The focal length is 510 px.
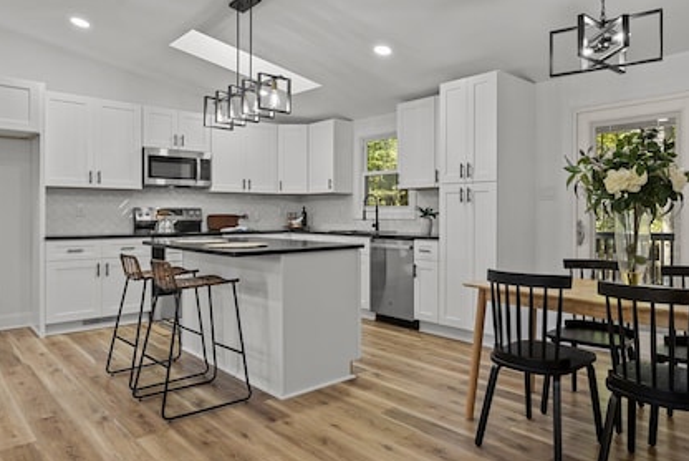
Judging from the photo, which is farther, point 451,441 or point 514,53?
point 514,53

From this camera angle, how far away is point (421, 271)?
4863 mm

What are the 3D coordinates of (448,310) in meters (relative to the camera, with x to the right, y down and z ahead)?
(0.96, 0.73, 4.62)

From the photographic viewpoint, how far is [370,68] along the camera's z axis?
480cm

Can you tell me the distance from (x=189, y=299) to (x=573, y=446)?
302 centimetres

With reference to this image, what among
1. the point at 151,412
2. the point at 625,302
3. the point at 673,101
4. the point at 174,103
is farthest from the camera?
the point at 174,103

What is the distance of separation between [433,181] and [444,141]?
52 centimetres

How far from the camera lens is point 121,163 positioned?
5.40 meters

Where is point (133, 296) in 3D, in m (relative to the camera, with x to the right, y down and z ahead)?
(-2.12, 0.65, 5.35)

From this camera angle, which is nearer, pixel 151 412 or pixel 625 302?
pixel 625 302

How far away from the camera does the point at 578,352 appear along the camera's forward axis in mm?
2437

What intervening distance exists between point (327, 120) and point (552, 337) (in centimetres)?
440

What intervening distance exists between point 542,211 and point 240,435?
10.3 ft

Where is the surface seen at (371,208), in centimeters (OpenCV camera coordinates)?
(35, -28, 621)

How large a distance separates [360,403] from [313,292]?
75 centimetres

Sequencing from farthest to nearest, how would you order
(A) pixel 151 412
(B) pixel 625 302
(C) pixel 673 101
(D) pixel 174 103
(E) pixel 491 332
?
(D) pixel 174 103 → (E) pixel 491 332 → (C) pixel 673 101 → (A) pixel 151 412 → (B) pixel 625 302

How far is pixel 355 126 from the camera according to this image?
6.35 meters

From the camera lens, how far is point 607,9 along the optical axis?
123 inches

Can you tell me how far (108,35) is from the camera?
4.87m

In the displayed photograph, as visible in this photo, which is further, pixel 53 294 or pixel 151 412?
pixel 53 294

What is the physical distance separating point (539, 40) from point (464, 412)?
2727mm

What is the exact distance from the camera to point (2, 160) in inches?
205

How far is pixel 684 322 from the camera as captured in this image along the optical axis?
80.4 inches
